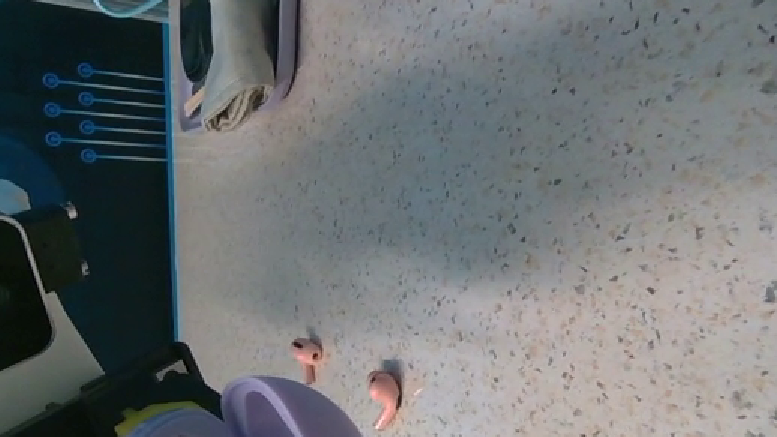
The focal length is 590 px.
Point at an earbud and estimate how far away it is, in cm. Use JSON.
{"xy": [383, 386], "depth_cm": 29.9}
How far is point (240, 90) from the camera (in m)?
0.374
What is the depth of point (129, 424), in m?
0.155
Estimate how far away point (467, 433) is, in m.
0.258
